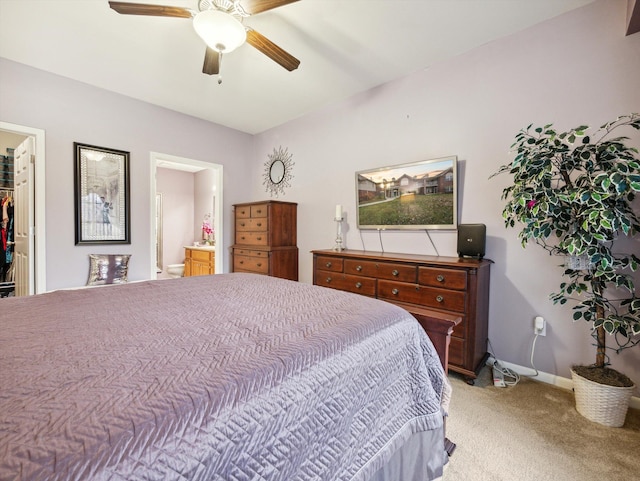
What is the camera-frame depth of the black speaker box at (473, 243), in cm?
233.2
